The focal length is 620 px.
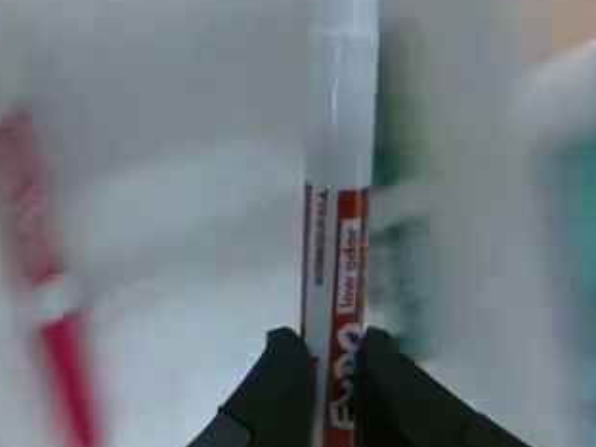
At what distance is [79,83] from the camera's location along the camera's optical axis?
0.185 meters

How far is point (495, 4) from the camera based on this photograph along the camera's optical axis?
0.686ft

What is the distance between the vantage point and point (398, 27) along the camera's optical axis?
0.203 meters

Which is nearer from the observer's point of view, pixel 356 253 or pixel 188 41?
pixel 356 253

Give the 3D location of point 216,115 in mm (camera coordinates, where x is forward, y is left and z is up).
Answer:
(196, 26, 34)

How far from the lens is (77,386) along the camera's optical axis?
191 millimetres

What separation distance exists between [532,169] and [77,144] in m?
0.151

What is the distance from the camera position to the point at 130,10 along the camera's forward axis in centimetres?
18.5

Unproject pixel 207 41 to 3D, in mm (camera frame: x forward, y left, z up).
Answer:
(192, 28, 56)

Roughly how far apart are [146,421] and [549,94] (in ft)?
0.577

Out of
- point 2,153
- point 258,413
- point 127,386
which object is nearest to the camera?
point 258,413

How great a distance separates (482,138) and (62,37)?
0.449 feet

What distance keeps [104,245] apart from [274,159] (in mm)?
60

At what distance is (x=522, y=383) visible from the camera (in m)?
0.227

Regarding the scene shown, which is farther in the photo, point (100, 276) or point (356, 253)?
point (100, 276)

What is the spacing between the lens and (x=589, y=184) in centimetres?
22.2

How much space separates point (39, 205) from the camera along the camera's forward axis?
18.5cm

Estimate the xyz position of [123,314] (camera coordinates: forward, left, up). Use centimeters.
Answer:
(19.7, 5.7, -2.9)

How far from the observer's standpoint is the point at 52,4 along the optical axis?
180 mm

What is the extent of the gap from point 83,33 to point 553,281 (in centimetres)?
17.8

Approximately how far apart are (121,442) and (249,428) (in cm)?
15.3

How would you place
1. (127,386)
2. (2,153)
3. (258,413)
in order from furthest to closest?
(127,386) → (2,153) → (258,413)
